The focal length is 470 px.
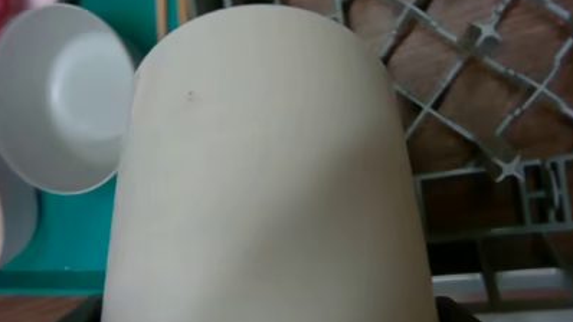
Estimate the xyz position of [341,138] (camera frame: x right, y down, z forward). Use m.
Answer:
(0.010, -0.004, 0.085)

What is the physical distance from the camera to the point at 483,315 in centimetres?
18.4

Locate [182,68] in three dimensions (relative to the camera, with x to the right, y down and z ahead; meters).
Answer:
(-0.021, -0.019, 0.094)

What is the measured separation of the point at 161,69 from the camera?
3.82 inches

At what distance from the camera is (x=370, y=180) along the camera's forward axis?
0.277 ft

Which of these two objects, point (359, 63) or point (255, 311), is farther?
point (359, 63)

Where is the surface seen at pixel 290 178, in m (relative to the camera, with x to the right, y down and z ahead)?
(0.001, 0.003, 0.077)

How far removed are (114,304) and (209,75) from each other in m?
0.045

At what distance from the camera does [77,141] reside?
1.097 ft

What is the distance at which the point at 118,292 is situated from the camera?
7.9 centimetres

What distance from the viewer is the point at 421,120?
267 mm

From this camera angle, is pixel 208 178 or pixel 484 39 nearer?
pixel 208 178

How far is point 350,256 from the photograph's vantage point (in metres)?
0.075

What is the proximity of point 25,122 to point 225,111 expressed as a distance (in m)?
0.293

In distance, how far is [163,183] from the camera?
8.1 centimetres

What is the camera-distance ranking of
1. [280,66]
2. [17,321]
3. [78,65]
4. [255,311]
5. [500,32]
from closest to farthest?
[255,311]
[280,66]
[500,32]
[78,65]
[17,321]

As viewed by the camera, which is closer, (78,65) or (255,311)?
(255,311)

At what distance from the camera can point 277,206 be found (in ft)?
0.246

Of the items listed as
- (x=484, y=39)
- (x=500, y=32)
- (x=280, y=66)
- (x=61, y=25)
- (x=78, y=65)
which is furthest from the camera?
(x=78, y=65)

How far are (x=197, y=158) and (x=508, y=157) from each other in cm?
14.3

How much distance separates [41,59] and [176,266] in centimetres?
30.0

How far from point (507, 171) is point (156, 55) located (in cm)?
13.8

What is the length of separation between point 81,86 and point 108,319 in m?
0.287
